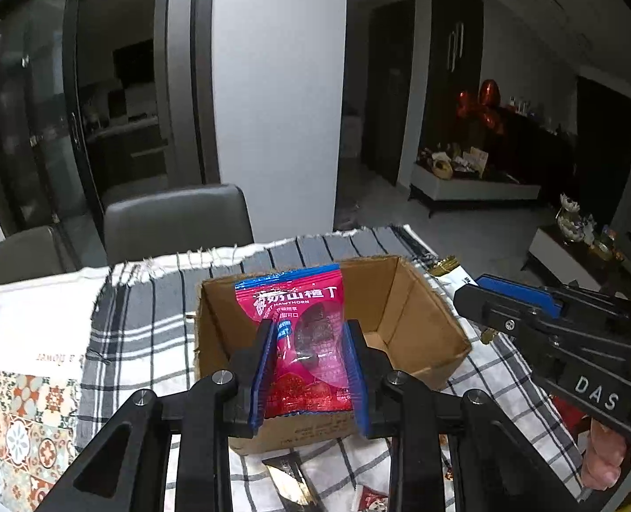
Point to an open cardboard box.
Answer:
(414, 307)

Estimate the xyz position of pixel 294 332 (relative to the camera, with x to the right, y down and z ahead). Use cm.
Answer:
(-0.9, 3.4, 11.8)

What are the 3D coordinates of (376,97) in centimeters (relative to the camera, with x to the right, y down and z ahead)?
(73.0, -186.9, 274.5)

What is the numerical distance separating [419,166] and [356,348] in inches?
97.72

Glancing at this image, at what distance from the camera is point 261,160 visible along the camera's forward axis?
1.219 metres

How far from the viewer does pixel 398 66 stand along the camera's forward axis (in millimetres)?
2181

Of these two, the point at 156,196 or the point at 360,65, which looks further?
the point at 360,65

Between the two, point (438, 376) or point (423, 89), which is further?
point (423, 89)

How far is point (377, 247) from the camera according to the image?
1.926 feet

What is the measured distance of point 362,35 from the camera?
246.5 centimetres

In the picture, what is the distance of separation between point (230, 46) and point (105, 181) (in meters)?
2.765

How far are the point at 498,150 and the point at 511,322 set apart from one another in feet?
10.014

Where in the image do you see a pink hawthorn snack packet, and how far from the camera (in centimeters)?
(308, 338), 11.6 centimeters

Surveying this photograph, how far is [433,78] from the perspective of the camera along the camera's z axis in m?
1.829

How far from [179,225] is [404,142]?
97.78 inches

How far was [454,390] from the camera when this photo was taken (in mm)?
315

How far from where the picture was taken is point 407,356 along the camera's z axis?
319 millimetres

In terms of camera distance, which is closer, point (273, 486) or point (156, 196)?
point (273, 486)

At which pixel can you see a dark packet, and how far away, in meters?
[295, 488], 0.216 meters

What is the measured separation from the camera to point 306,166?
1.305 metres

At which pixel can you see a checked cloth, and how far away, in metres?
(145, 312), 0.405 metres
